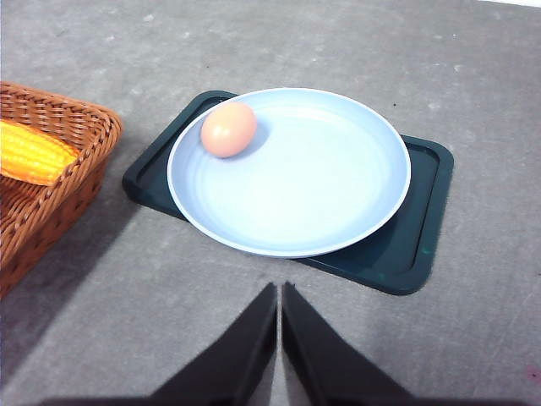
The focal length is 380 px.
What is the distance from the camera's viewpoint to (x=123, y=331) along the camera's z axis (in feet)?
0.853

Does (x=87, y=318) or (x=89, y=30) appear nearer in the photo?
(x=87, y=318)

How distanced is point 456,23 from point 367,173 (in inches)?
13.28

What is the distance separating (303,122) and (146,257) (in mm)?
194

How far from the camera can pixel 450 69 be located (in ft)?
1.486

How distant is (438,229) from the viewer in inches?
11.78

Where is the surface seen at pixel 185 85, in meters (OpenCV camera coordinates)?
(-0.108, -0.136, 0.447)

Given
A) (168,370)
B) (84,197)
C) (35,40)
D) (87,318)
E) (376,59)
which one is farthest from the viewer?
(35,40)

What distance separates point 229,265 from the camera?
29.2 cm

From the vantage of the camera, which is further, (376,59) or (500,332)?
(376,59)

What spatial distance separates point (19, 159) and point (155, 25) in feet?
1.057

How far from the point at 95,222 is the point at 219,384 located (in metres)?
0.289

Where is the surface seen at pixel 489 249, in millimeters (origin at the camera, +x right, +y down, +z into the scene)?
(162, 36, 295)

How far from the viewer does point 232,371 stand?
0.073 meters

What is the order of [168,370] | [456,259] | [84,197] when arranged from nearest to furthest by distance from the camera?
[168,370] < [456,259] < [84,197]

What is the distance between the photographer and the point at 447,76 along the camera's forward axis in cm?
44.4

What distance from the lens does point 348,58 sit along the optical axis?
47.4 cm

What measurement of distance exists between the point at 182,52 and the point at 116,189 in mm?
237

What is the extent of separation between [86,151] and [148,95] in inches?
6.82

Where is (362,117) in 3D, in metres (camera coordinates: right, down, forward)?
(0.079, -0.079, 0.358)

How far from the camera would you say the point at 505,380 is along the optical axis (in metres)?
0.235

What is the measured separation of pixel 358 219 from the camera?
0.982ft

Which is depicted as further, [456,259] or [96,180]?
[96,180]
